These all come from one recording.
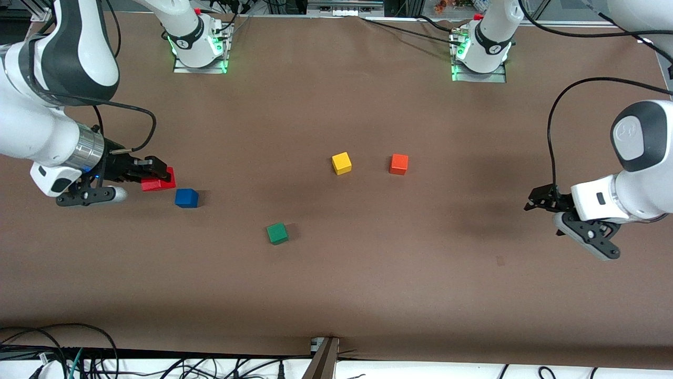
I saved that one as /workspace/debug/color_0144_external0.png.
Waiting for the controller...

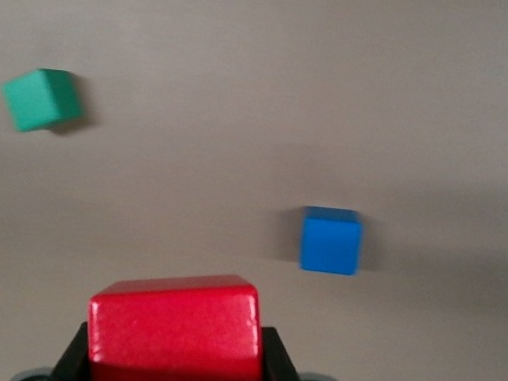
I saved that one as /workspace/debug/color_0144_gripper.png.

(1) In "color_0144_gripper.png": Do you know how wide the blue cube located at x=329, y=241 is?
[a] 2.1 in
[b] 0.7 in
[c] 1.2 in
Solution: a
